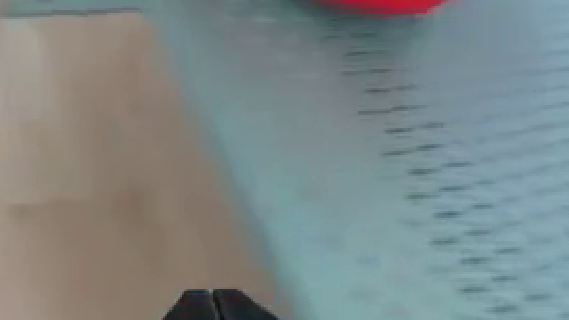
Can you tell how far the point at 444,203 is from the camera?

From the viewpoint of this photo, the point at 444,203 is 0.221 m away.

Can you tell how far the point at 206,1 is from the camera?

From the viewpoint of this photo, the point at 206,1 is 0.220 m away.

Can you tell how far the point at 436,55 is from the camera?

From the viewpoint of this photo, the point at 436,55 is 0.263 m away.

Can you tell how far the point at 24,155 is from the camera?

From the viewpoint of this photo, the point at 24,155 is 0.331 m away.

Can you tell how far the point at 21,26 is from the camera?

From the viewpoint of this photo, the point at 21,26 is 0.375 m away.

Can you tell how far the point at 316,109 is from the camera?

From the viewpoint of this photo, the point at 316,109 is 0.217 m away.

